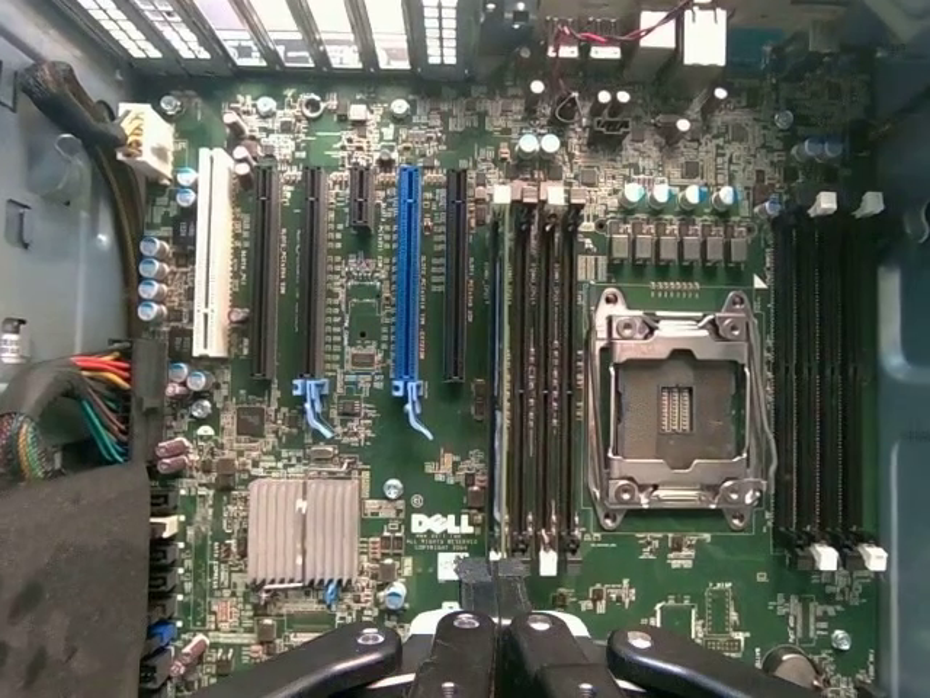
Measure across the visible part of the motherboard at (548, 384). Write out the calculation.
Real size: about 30.4 cm
Endpoints: (169, 391), (870, 379)
Size in the image = sqrt((870 - 169)^2 + (391 - 379)^2) = 701 px
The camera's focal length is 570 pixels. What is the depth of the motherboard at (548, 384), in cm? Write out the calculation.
Distance from the camera = focal length * real size / size in the image = 570 * 30.4 / 701 = 24.7 cm
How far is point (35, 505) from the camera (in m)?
0.16
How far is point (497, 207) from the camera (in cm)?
23.6
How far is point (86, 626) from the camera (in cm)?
18.5
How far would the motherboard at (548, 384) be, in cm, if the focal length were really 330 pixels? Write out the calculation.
Distance from the camera = focal length * real size / size in the image = 330 * 30.4 / 701 = 14.3 cm
